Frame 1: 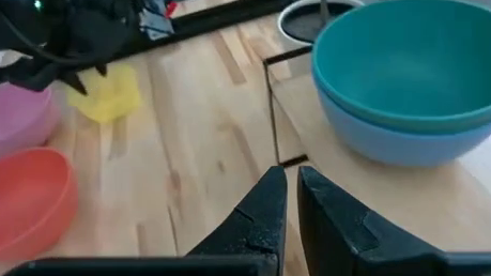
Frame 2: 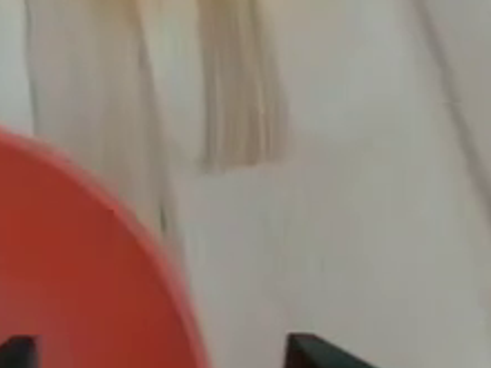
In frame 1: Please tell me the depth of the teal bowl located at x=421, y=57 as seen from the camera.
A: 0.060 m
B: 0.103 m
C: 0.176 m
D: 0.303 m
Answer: D
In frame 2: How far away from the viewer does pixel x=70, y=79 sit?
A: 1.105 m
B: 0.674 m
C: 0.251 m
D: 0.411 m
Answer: C
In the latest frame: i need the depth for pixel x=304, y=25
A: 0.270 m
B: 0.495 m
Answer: A
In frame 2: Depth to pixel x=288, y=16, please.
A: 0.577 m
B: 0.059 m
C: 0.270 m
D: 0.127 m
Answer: C
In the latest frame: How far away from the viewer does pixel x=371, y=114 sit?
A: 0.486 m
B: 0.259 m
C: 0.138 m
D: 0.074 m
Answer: B
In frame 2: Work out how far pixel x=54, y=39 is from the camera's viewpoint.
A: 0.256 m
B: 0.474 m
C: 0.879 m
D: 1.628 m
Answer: A
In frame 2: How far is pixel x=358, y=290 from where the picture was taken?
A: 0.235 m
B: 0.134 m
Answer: A
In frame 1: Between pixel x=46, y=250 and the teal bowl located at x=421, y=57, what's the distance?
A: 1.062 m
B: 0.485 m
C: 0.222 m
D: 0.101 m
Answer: B
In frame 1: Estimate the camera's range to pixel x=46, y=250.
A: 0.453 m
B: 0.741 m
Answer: A
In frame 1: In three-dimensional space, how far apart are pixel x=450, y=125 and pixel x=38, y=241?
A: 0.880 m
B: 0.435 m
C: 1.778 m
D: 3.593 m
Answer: B
